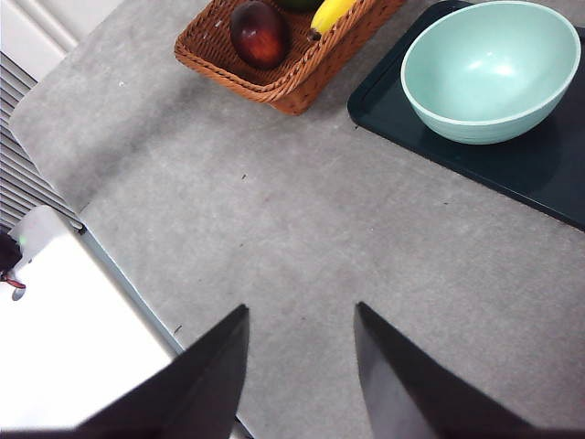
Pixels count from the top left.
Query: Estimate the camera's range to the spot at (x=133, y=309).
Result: Roughly 39.1 centimetres.
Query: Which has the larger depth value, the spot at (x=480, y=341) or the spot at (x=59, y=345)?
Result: The spot at (x=59, y=345).
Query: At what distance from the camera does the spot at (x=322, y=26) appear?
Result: Roughly 40.9 centimetres.
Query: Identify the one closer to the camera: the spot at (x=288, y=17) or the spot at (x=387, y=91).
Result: The spot at (x=387, y=91).
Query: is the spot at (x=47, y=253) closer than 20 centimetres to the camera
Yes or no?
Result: No.
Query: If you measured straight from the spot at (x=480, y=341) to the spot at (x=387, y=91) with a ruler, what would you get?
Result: Roughly 24.1 centimetres.
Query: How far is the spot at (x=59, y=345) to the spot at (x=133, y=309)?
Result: Roughly 8.5 centimetres.
